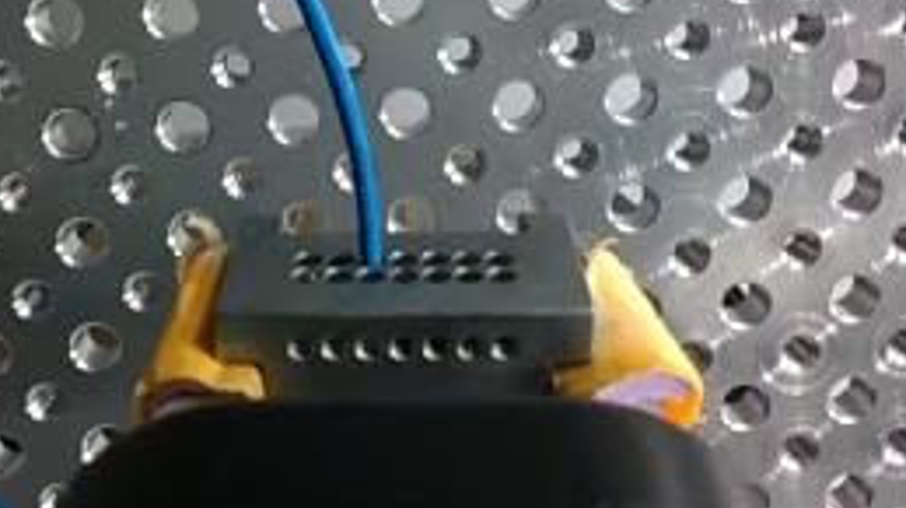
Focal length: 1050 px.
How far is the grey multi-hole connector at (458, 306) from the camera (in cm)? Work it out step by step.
Physical size ≈ 4.1 cm
Endpoints: (218, 310), (588, 305)
Apparent size = √((588 − 218)² + (310 − 305)²) = 370 px
Distance from the camera = focal length × physical size / apparent size = 1050 × 4.1 / 370 = 11.6 cm
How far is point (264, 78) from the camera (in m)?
0.186
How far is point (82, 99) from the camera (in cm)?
18.6
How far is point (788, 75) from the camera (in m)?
0.188
